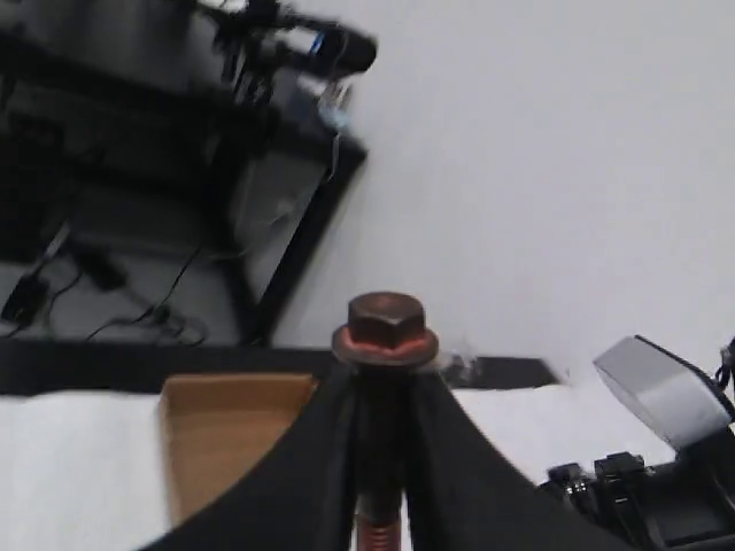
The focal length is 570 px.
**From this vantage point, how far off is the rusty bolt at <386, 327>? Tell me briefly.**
Its depth is about 105 millimeters.

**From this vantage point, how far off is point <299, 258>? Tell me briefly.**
Its depth is about 1590 millimeters.

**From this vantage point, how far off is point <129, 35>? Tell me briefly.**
Its depth is about 1583 millimeters.

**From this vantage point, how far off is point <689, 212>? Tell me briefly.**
Its depth is about 721 millimeters.

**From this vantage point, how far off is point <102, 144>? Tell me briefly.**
Its depth is about 2142 millimeters.

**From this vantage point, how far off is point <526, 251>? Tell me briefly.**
Its depth is about 942 millimeters.

